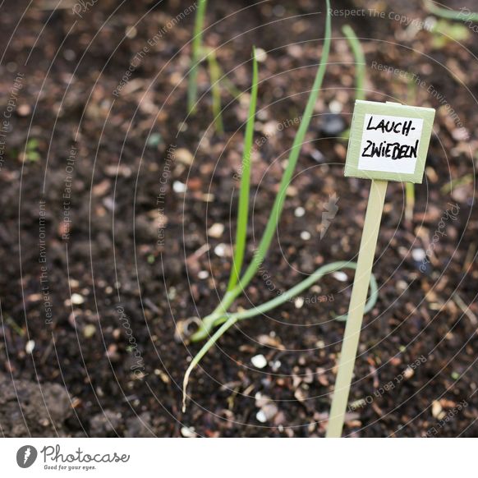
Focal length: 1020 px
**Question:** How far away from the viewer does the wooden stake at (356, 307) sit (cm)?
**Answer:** Roughly 63.7 cm.

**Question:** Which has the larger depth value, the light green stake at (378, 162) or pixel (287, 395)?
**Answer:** Pixel (287, 395).

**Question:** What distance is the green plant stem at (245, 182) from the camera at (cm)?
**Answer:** Roughly 70.7 cm.

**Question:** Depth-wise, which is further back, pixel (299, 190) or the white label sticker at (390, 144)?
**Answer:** Pixel (299, 190).

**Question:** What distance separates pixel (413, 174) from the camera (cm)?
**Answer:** Roughly 61.8 cm.

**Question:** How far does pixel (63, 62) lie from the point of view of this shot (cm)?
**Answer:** Roughly 101.6 cm.

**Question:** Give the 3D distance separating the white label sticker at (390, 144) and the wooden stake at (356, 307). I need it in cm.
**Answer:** Roughly 10.6 cm.

